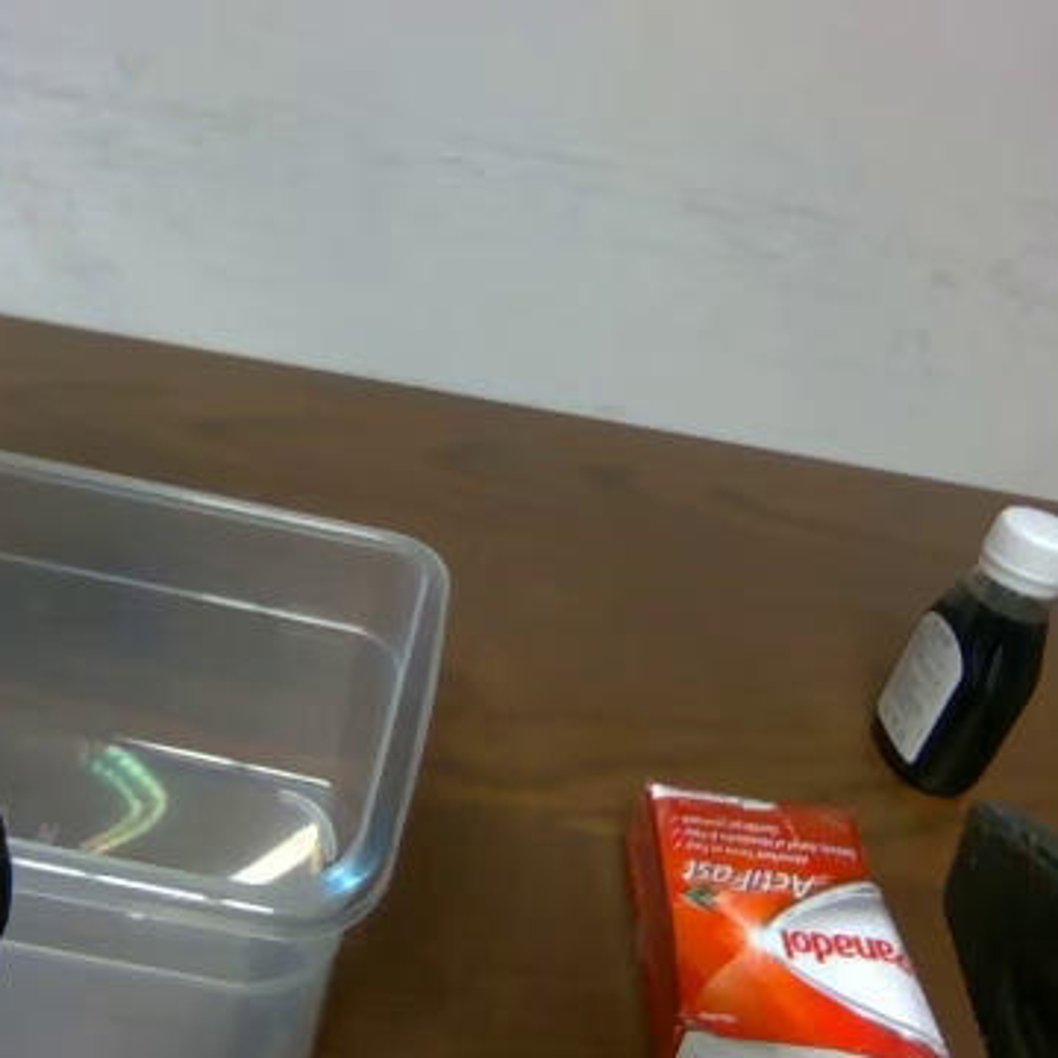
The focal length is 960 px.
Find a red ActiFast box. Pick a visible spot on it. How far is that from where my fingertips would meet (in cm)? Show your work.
Where the fingertips would meet: pixel (474, 875), depth ≈ 9.5 cm
Red ActiFast box: pixel (774, 959), depth ≈ 24.8 cm
Ahead = object depth − fingertip depth = 24.8 − 9.5 = 15.3 cm
Right of the fingertips ≈ 7.8 cm
Down from the fingertips ≈ 7.9 cm
Straight-line distance = √(ahead² + right² + down²) = √(15.3² + 7.8² + 7.9²) = 18.9 cm
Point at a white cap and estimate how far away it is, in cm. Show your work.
Position in the image: (1035, 545)
Edge pixels: (1014, 588), (1051, 515)
Size in pixels = √((1051 − 1014)² + (588 − 515)²) = 82 px
Physical size ≈ 2.9 cm
Depth = focal length × physical size ÷ size in pixels = 960 × 2.9 ÷ 82 = 34.0 cm
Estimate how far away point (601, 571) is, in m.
0.46
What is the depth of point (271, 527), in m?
0.27
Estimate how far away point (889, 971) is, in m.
0.25
